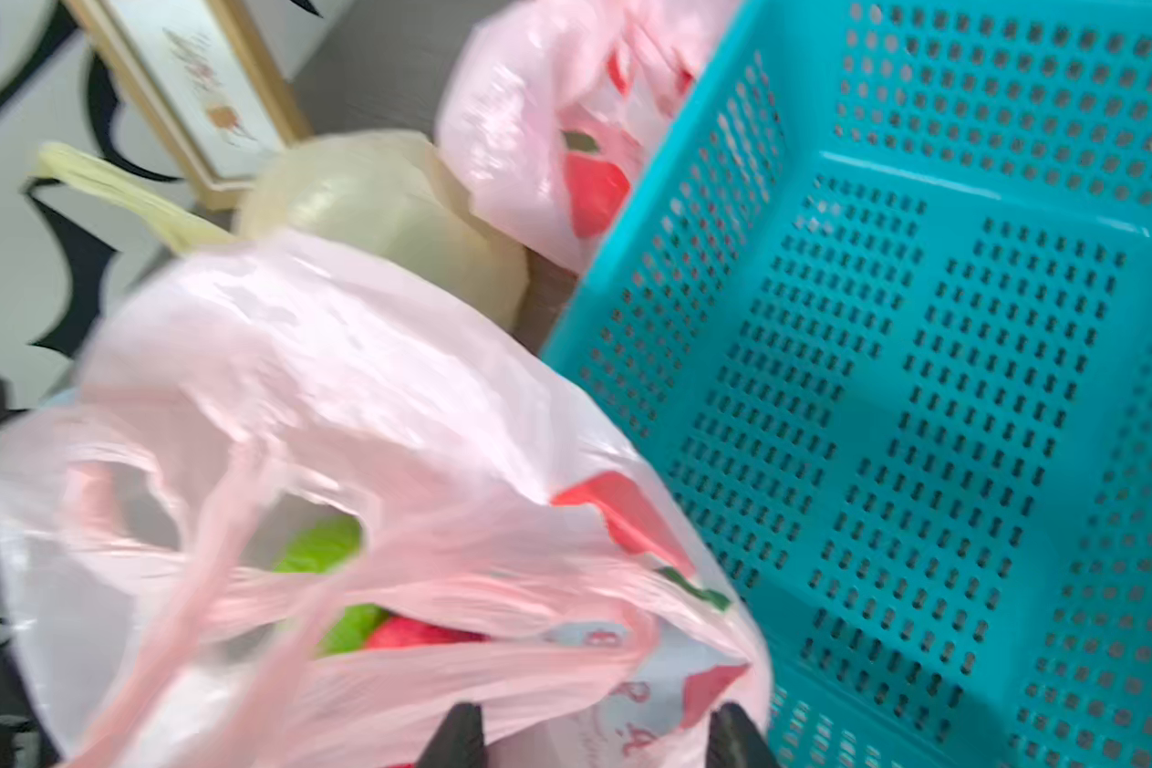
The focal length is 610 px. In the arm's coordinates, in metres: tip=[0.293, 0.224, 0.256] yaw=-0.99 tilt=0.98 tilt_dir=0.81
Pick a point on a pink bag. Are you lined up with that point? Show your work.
Pink bag: pixel (578, 69)
Spot straight below the gripper: (770, 726)
Gap right in the picture: about -0.060 m
Gap up in the picture: about 0.302 m
Picture right, in the arm's axes = (cos(yaw), sin(yaw)) = (cos(-0.99), sin(-0.99)) = (0.549, -0.836)
Picture up, in the arm's axes = (-sin(yaw), cos(yaw)) = (0.836, 0.549)
Move = gap right * picture right + gap up * picture up = -0.060 * (0.549, -0.836) + 0.302 * (0.836, 0.549) = (0.220, 0.216) m
Target = tip + move = (0.293, 0.224) + (0.220, 0.216) = (0.513, 0.440) m
Length of the move = sqrt(0.220^2 + 0.216^2) = 0.308 m
Lined up (within 0.02 m)? 0.308 >= 0.02, so no
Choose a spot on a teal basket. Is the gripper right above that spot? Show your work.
Teal basket: pixel (968, 324)
Spot straight below the gripper: (770, 726)
Gap right in the picture: about 0.124 m
Gap up in the picture: about 0.182 m
Picture right, in the arm's axes = (cos(yaw), sin(yaw)) = (cos(-0.99), sin(-0.99)) = (0.549, -0.836)
Picture up, in the arm's axes = (-sin(yaw), cos(yaw)) = (0.836, 0.549)
Move = gap right * picture right + gap up * picture up = 0.124 * (0.549, -0.836) + 0.182 * (0.836, 0.549) = (0.220, -0.004) m
Target = tip + move = (0.293, 0.224) + (0.220, -0.004) = (0.513, 0.220) m
Length of the move = sqrt(0.220^2 + (-0.004)^2) = 0.220 m
Lined up (within 0.02 m)? 0.220 >= 0.02, so no
